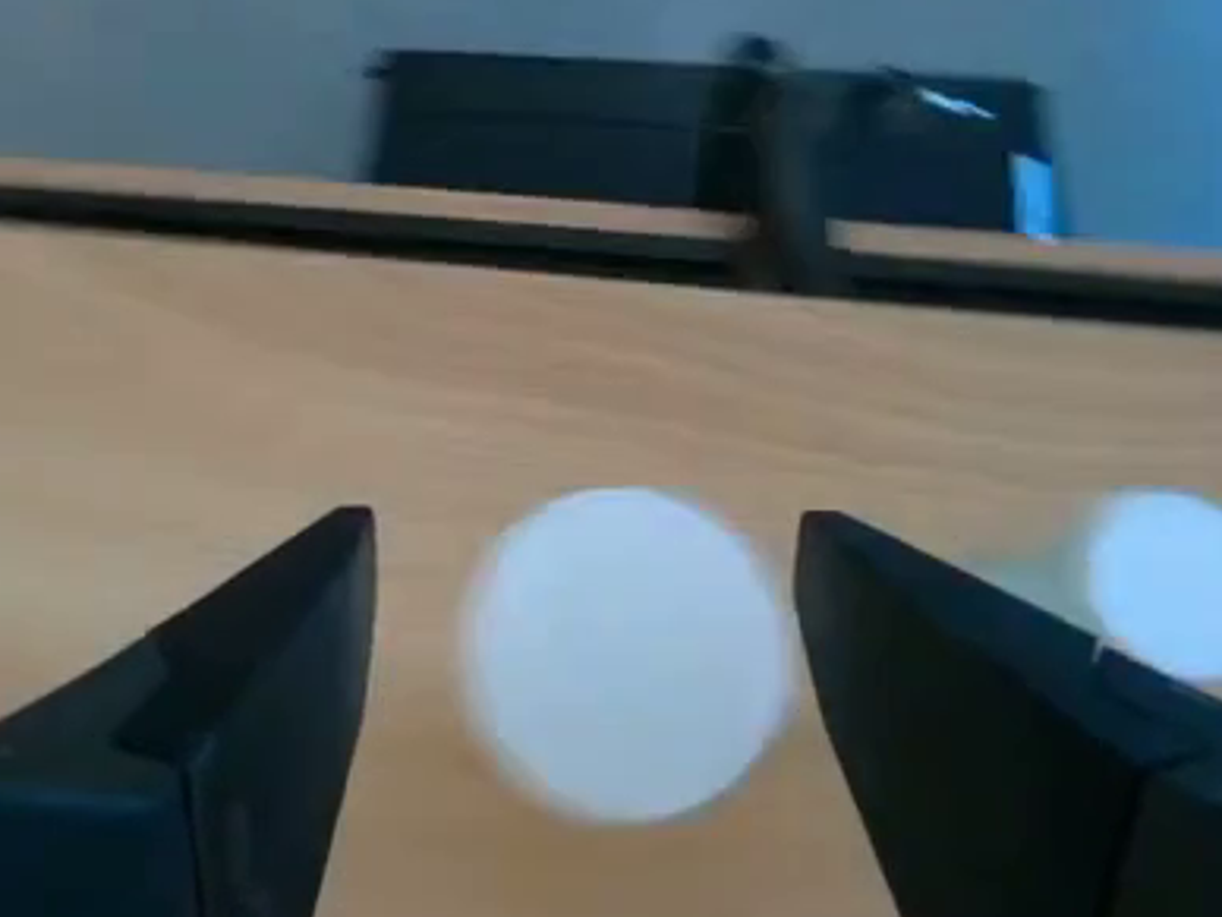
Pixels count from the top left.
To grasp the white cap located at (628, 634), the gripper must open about 4.3 centimeters.
